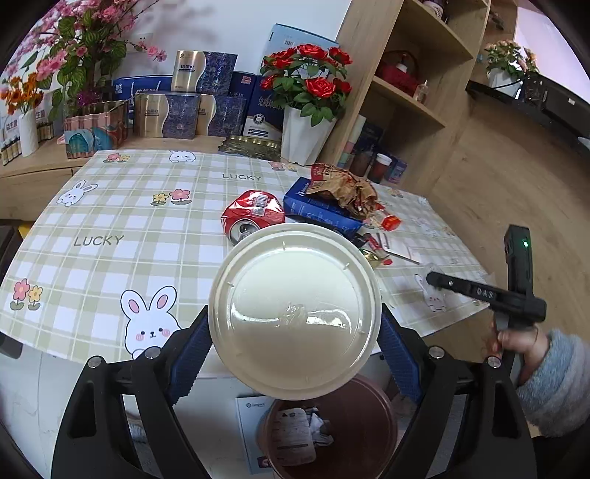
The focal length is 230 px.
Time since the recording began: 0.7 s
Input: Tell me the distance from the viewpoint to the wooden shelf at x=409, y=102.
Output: 627 mm
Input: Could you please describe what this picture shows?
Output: A gripper holds a round cream lid in front of a table with a checked bunny-print cover, with some litter, boxes and flowers on it, while a hand holds a similar black device at the right.
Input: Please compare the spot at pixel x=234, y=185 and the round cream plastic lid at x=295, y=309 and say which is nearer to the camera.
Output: the round cream plastic lid at x=295, y=309
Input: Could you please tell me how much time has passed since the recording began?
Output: It has been 0.7 s since the recording began.
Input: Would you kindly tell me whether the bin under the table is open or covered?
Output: The bin is open, with some items visible inside.
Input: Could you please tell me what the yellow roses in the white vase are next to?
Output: The roses are red, not yellow; they're beside blue boxes.
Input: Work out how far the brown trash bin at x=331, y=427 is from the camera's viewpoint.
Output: 445 mm
